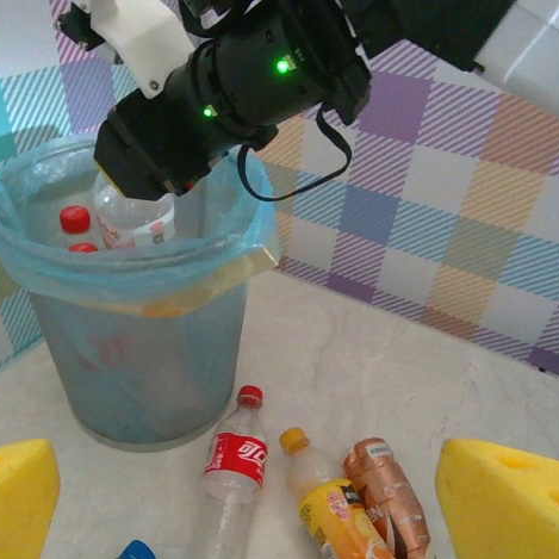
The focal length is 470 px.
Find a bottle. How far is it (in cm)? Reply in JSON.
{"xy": [233, 476], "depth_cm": 45.9}
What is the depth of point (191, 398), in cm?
50.3
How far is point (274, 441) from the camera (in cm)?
55.9
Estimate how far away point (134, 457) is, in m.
0.535
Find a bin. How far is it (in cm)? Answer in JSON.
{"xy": [140, 322], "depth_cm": 39.1}
